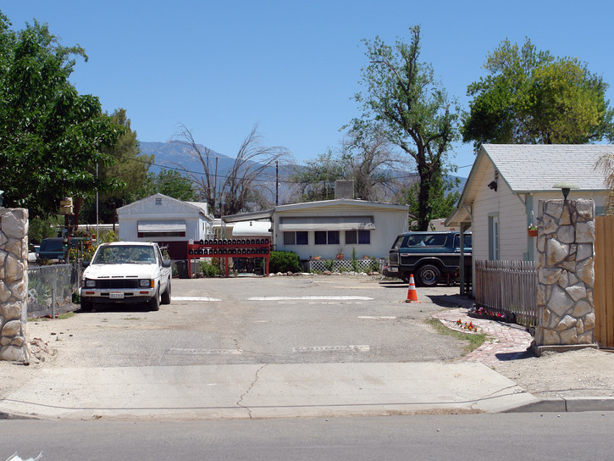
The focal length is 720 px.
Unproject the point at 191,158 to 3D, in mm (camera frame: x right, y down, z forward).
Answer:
(-10904, -6854, 67519)

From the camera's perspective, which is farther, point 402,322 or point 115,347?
point 402,322

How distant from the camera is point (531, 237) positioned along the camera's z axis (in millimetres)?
17016

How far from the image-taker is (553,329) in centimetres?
1015

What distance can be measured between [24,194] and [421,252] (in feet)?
43.7

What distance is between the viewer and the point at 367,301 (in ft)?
62.2

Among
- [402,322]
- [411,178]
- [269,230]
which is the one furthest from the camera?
[411,178]

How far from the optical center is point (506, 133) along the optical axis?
39110 millimetres

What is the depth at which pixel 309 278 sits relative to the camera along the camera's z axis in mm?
31146

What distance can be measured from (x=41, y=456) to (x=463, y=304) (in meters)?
13.4

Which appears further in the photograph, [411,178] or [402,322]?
[411,178]

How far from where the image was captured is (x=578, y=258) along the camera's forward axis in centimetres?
1013

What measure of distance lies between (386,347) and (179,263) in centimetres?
2176

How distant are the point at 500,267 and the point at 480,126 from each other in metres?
26.5

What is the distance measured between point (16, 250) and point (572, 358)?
7.52 metres

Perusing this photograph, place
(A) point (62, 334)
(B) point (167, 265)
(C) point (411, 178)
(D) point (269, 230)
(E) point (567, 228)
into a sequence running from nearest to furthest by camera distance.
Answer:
(E) point (567, 228)
(A) point (62, 334)
(B) point (167, 265)
(D) point (269, 230)
(C) point (411, 178)

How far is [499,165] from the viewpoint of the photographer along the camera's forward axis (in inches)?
737

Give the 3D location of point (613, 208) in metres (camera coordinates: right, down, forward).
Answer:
(5.01, -0.36, 12.07)

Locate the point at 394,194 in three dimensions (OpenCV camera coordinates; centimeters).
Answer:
(709, -294, 5908)

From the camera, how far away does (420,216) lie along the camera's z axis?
1616 inches

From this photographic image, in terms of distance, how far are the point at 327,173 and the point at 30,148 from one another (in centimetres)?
4307

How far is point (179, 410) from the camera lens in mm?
7941

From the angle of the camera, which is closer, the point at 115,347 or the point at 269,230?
the point at 115,347
